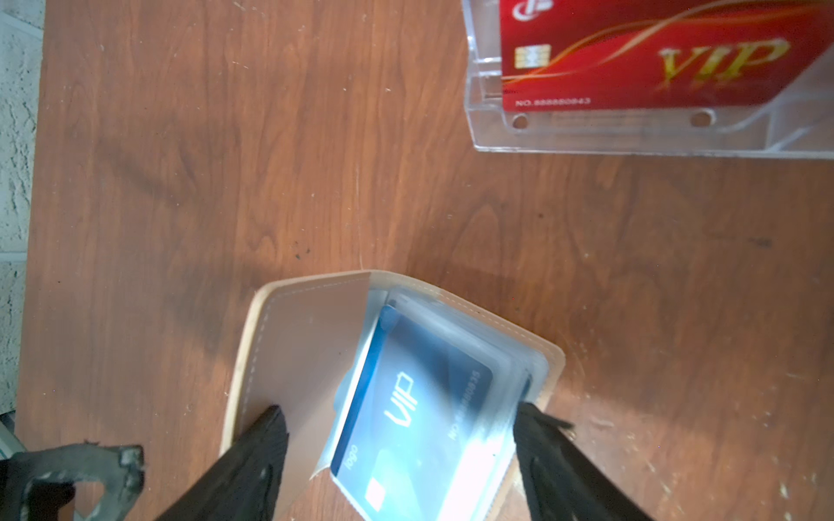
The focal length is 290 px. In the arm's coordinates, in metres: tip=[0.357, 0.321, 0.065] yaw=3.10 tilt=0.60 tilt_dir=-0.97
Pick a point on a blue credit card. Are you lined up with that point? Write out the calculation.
Blue credit card: pixel (424, 386)
Where the gripper would land if lowered straight down: (432, 385)
Gap right in the picture ≈ -0.004 m
Gap up in the picture ≈ -0.001 m
Picture right, in the arm's axes = (cos(yaw), sin(yaw)) = (cos(3.10), sin(3.10)) = (-0.999, 0.042)
Picture up, in the arm's axes = (-sin(yaw), cos(yaw)) = (-0.042, -0.999)
Move = gap right × picture right + gap up × picture up = -0.004 × (-0.999, 0.042) + (-0.001) × (-0.042, -0.999) = (0.004, 0.001) m
Target = tip + move = (0.357, 0.321) + (0.004, 0.001) = (0.361, 0.322) m
Distance to move = √(0.004² + 0.001²) = 0.004 m
Lined up (within 0.02 m)? 0.004 < 0.02, so yes
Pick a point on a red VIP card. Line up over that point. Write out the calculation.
Red VIP card: pixel (586, 53)
Where the gripper would land if lowered straight down: (432, 385)
Gap right in the picture ≈ 0.054 m
Gap up in the picture ≈ 0.112 m
Picture right, in the arm's axes = (cos(yaw), sin(yaw)) = (cos(3.10), sin(3.10)) = (-0.999, 0.042)
Picture up, in the arm's axes = (-sin(yaw), cos(yaw)) = (-0.042, -0.999)
Move = gap right × picture right + gap up × picture up = 0.054 × (-0.999, 0.042) + 0.112 × (-0.042, -0.999) = (-0.059, -0.110) m
Target = tip + move = (0.357, 0.321) + (-0.059, -0.110) = (0.298, 0.211) m
Distance to move = √((-0.059)² + (-0.110)²) = 0.125 m
Already lined up (within 0.02 m)? 0.125 ≥ 0.02, so no
